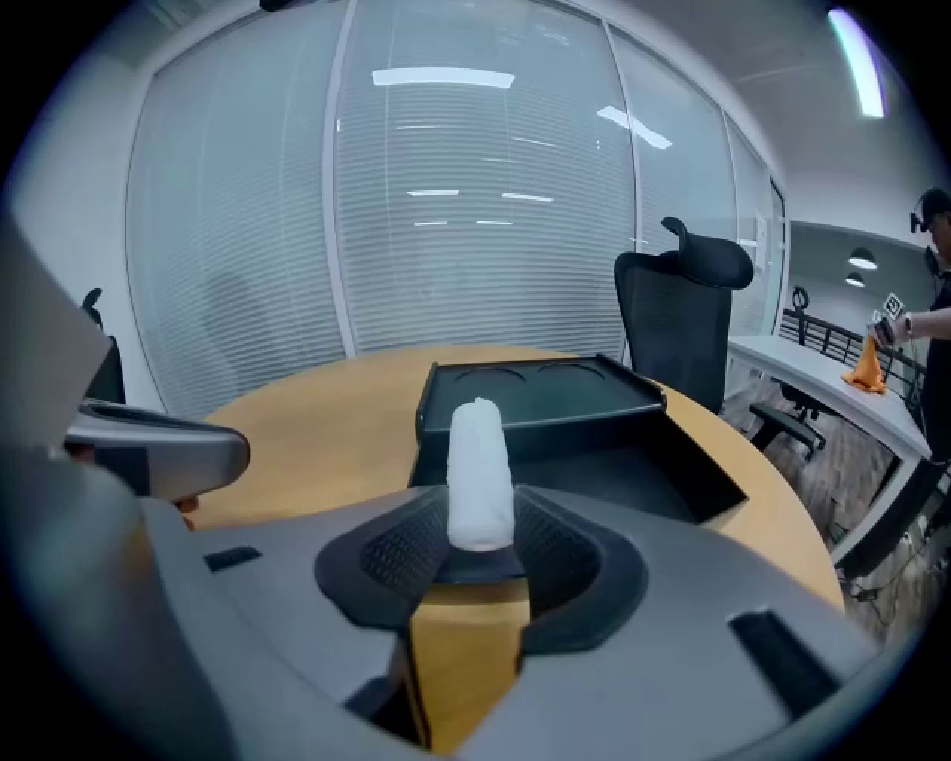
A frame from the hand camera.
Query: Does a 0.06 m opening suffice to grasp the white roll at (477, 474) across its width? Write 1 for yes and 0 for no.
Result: 1
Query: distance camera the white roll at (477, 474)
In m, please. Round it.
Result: Somewhere near 0.11 m.
